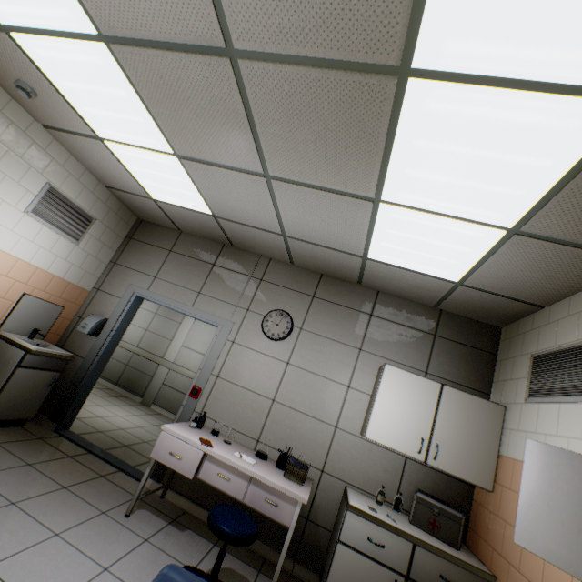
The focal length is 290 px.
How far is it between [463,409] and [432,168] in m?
2.40

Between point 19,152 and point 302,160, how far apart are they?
130 inches

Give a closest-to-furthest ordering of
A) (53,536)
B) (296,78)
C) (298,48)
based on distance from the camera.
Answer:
(298,48) → (296,78) → (53,536)

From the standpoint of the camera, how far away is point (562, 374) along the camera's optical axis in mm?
2336

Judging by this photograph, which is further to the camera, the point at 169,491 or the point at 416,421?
the point at 169,491

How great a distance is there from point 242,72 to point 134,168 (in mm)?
2284

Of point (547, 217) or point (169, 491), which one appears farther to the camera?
point (169, 491)

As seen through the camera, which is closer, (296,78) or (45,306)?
(296,78)

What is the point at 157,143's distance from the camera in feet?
9.23

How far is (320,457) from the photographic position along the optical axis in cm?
335

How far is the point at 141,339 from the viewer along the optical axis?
768 cm

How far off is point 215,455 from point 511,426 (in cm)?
286

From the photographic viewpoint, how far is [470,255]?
2.57 metres

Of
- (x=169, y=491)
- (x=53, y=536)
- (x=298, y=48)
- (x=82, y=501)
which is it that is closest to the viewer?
(x=298, y=48)

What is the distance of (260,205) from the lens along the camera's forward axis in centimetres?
314

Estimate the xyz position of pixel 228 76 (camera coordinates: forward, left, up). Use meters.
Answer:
(1.87, 0.40, 1.37)

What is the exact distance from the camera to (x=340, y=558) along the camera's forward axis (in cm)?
253

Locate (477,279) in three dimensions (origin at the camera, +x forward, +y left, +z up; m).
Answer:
(2.86, -1.84, 0.11)

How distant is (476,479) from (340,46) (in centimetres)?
357

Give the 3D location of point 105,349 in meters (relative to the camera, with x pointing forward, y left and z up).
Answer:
(4.22, 2.70, -0.85)

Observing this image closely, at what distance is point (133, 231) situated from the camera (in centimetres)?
493

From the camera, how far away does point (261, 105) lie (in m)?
1.97

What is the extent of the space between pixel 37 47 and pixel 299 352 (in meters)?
3.75
